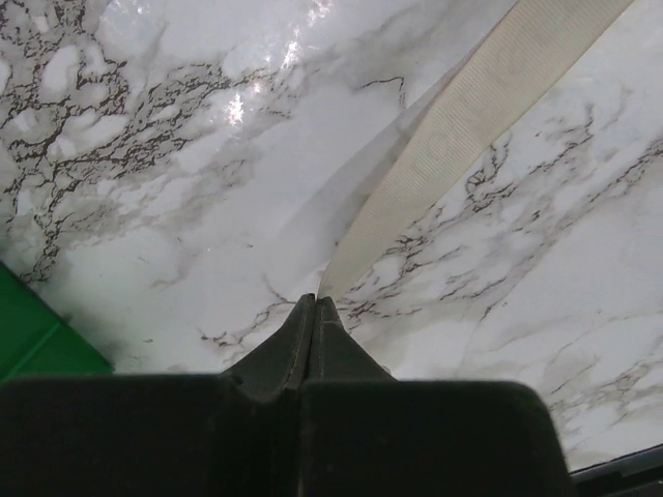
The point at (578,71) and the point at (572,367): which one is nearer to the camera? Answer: the point at (578,71)
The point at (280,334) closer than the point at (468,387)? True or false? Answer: false
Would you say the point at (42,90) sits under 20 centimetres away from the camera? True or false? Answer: true
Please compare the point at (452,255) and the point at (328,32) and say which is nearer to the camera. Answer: the point at (328,32)
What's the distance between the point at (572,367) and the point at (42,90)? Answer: about 26.2 centimetres
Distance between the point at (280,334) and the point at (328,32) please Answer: about 9.8 centimetres
